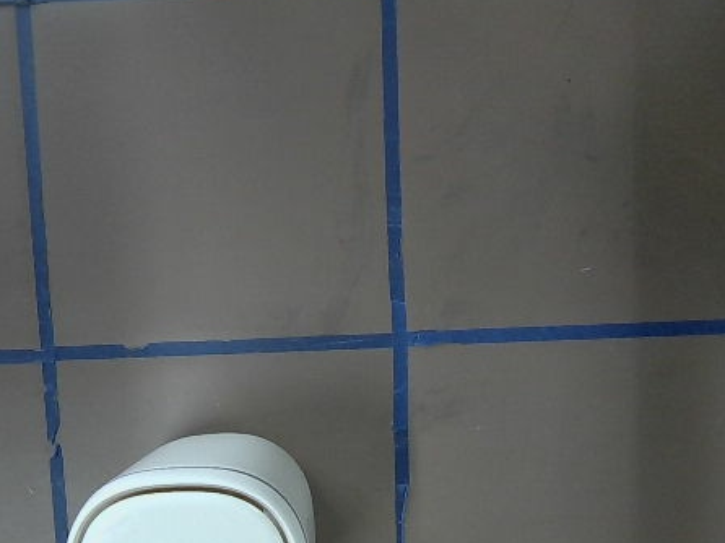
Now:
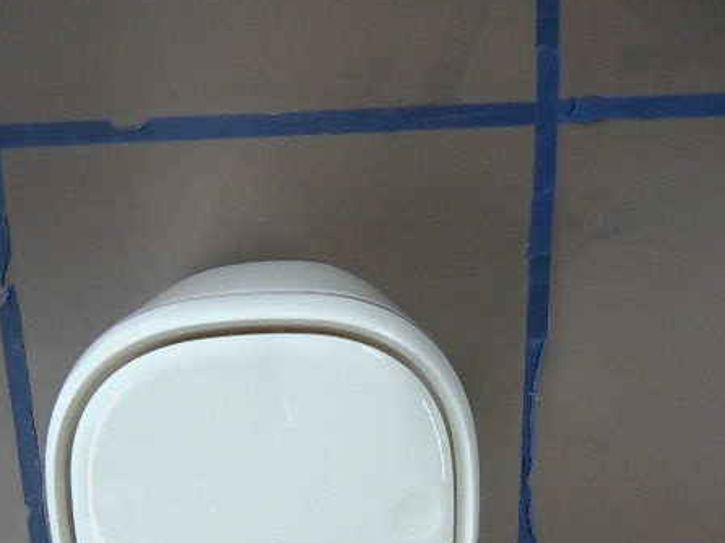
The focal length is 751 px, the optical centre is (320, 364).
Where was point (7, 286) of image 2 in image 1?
[55, 445]
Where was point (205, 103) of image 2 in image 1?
[183, 334]
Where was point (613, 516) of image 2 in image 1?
out of view
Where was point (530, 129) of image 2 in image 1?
[390, 350]
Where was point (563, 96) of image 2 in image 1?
[409, 330]
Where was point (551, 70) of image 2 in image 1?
[401, 314]
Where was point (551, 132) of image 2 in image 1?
[404, 352]
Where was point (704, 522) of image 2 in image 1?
out of view
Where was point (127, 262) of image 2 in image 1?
[132, 430]
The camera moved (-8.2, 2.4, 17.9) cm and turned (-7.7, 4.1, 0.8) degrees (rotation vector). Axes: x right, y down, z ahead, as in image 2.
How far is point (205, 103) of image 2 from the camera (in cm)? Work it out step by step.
Match in image 1: (183, 334)
Lens distortion: small
Corrected for the turn = (183, 334) rotated by (7.7, -4.1, -0.8) degrees = (123, 233)
Shift in y = 233 - 103 = 130 px
Pixels from centre = 233 - 364 = -131 px
Depth = (focal length · move down - pixels from centre · move ahead) / shift = (751 · 2.4 - (-131) · 17.9) / 130 = (1802.4 - (-2344.9)) / 130 = 4147.3 / 130 = 31.9 cm
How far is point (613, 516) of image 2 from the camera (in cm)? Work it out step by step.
Match in image 1: out of view, so can't triangulate
Depth ≈ 38.0 cm
